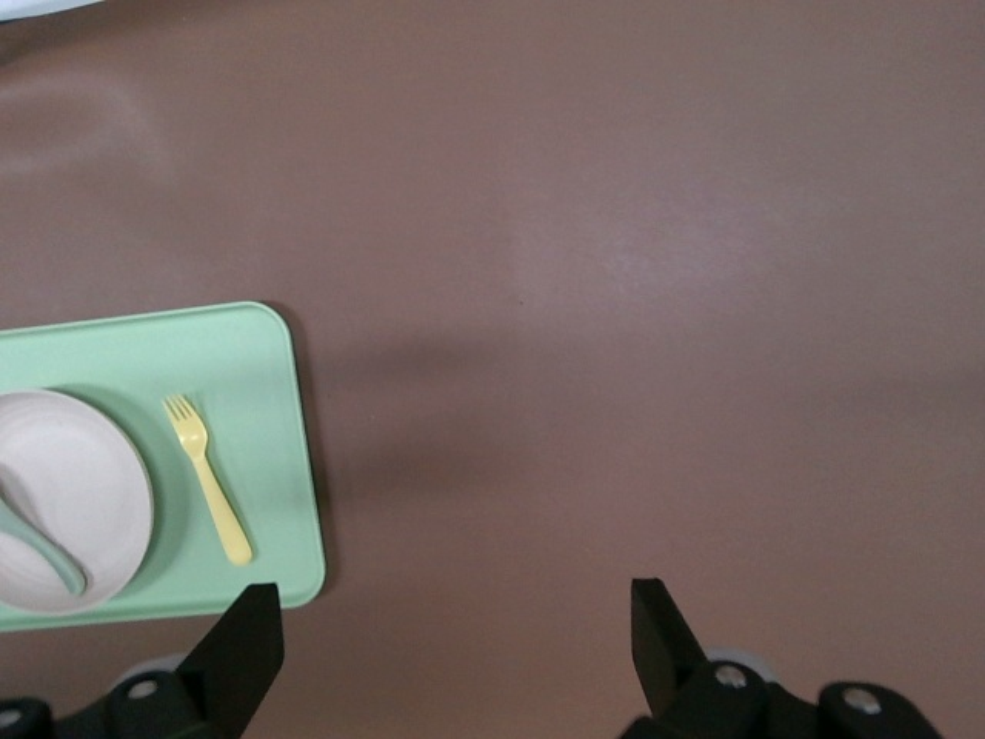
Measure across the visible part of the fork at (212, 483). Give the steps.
Actual size ≈ 16.1 cm
Endpoints: (175, 394), (247, 564)
Apparent size = √((247 - 175)² + (564 - 394)²) = 185 px
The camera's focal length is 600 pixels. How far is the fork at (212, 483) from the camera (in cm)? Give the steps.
Depth = focal length · actual size / apparent size = 600 · 16.1 / 185 = 52.2 cm
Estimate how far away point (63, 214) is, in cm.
49.8
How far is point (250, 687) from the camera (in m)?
0.130
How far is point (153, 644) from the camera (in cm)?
54.0
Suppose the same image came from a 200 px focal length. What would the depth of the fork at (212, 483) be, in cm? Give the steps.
Depth = focal length · actual size / apparent size = 200 · 16.1 / 185 = 17.4 cm
